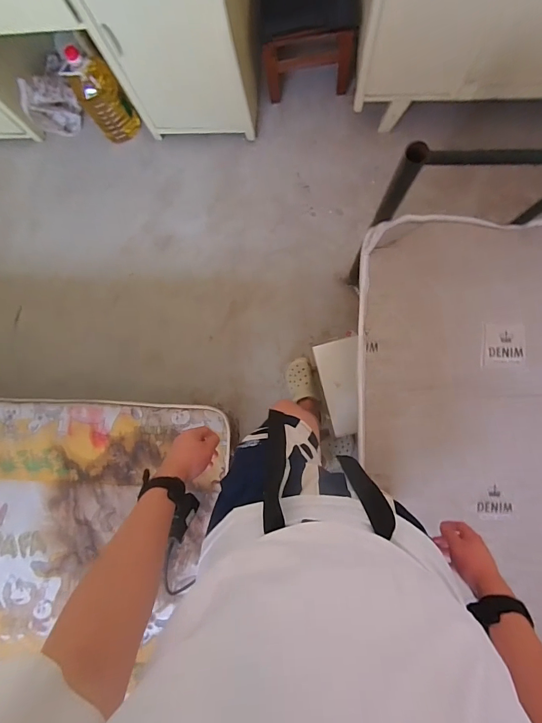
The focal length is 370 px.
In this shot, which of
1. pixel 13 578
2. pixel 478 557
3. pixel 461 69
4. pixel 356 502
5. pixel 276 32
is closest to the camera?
pixel 356 502

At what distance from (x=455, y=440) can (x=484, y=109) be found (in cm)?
108.8

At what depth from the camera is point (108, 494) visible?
828mm

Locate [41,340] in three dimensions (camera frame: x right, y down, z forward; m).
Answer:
(-0.893, -0.082, 1.452)

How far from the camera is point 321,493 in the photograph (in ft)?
1.714

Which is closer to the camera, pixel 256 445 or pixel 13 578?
pixel 256 445

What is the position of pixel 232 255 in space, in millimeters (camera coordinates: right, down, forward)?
(-136, -378, 1329)

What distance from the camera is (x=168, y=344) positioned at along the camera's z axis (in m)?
1.408

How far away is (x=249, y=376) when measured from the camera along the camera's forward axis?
132.4cm

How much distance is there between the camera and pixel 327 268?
1330mm

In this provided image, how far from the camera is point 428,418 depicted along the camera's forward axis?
820 millimetres

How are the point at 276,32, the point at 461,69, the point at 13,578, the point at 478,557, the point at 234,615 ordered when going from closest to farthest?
the point at 234,615 < the point at 478,557 < the point at 13,578 < the point at 461,69 < the point at 276,32

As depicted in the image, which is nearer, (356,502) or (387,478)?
(356,502)

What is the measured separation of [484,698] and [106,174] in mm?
1769

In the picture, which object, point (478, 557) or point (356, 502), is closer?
point (356, 502)

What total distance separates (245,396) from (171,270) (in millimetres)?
549

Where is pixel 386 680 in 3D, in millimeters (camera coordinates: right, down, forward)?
(68, 188, 220)

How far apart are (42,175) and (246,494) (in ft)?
5.183

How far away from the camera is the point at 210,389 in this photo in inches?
53.46

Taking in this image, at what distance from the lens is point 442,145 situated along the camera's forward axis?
132.6 centimetres

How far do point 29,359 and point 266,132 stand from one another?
1254 millimetres

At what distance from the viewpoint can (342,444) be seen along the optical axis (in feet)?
4.142

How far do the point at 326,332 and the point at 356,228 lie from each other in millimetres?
426
